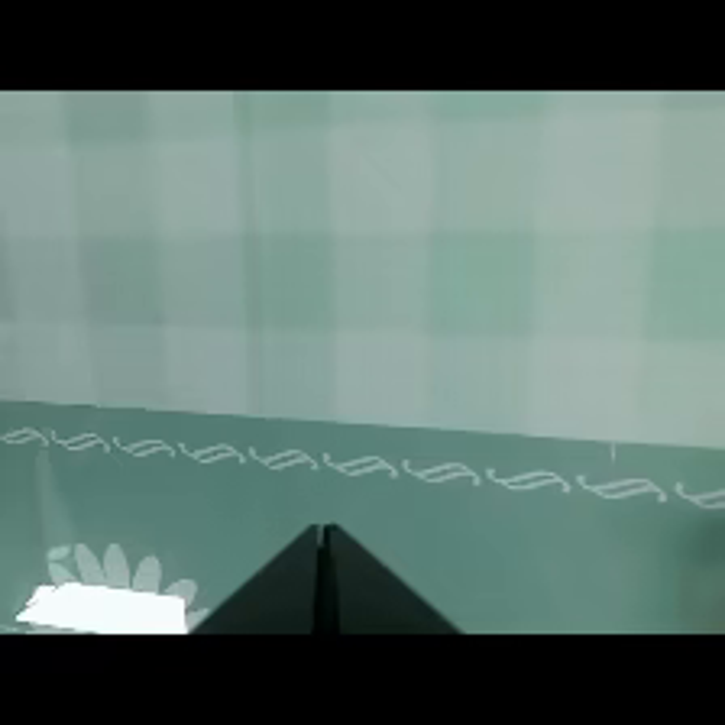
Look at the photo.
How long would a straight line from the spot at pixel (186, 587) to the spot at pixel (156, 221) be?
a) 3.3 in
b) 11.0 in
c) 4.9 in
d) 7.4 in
d)

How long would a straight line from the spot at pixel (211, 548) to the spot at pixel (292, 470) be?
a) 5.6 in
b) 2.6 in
b)

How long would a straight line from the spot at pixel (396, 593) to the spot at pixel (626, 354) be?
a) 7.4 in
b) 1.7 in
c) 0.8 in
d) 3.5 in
a)

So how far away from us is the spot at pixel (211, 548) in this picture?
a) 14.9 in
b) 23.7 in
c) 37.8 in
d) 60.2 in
a)

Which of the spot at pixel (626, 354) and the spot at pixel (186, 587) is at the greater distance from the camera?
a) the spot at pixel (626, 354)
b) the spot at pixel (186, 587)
b)

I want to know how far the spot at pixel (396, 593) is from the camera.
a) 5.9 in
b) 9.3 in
a)

